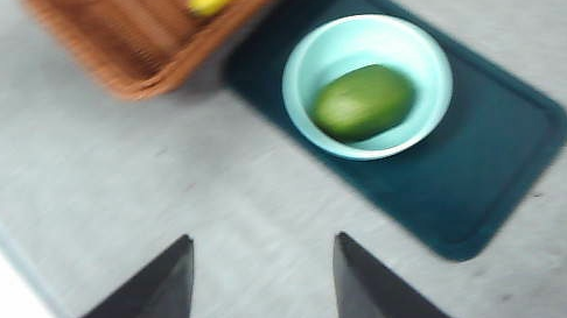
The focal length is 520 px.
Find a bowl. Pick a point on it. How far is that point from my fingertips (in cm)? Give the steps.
Where the fingertips would meet: pixel (265, 251), depth: about 12.3 cm
Bowl: pixel (313, 76), depth: about 44.2 cm
Ahead = object depth - fingertip depth = 44.2 - 12.3 = 31.9 cm
Right of the fingertips: about 4.3 cm
Down from the fingertips: about -7.1 cm
Total distance = sqrt(ahead^2 + right^2 + down^2) = sqrt(31.9^2 + 4.3^2 + (-7.1)^2) = 33.0 cm
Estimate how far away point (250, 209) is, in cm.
44.6
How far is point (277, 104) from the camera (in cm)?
47.4
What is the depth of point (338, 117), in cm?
40.8
